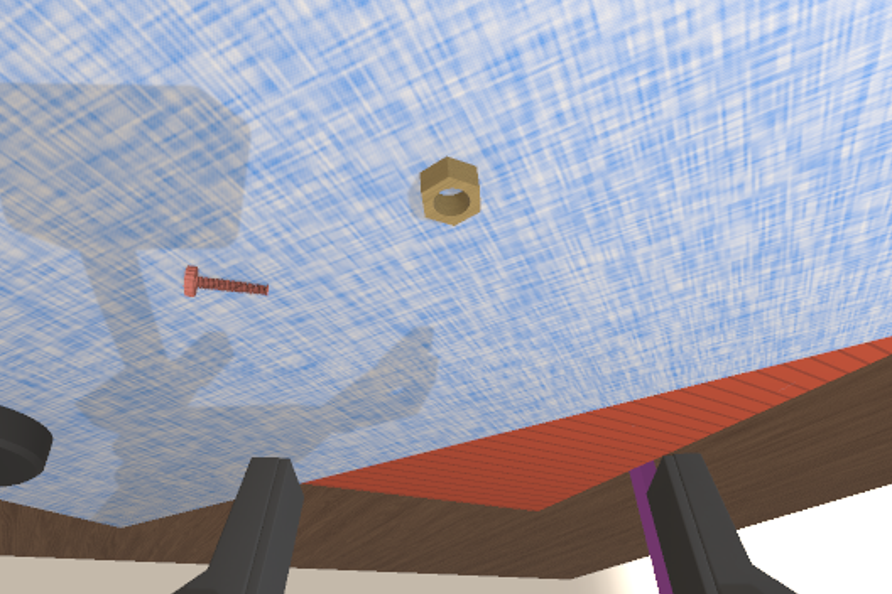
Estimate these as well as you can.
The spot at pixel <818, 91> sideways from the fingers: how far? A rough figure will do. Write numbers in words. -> Right: four inches.
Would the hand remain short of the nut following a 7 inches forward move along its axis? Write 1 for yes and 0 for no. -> 0
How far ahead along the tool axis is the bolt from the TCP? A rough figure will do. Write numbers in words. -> Four inches.
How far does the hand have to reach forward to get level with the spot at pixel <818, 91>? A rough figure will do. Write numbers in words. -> Four inches.
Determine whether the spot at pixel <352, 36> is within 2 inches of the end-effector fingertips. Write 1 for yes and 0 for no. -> 0
